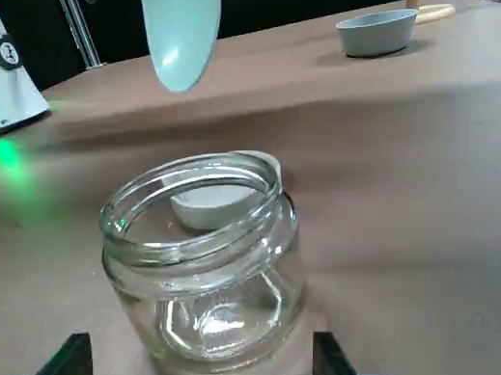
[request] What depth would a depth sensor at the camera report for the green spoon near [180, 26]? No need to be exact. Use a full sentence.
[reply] Looking through the camera, the green spoon near [180, 26] is about 0.36 m away.
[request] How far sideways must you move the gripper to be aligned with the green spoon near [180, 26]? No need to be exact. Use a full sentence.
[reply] Measured sideways from the fingers, the position of the green spoon near [180, 26] is 0.04 m to the left.
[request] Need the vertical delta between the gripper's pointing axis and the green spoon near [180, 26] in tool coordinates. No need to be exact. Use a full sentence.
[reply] Looking through the wrist camera, the vertical separation between the gripper's forward line and the green spoon near [180, 26] is 0.20 m up.
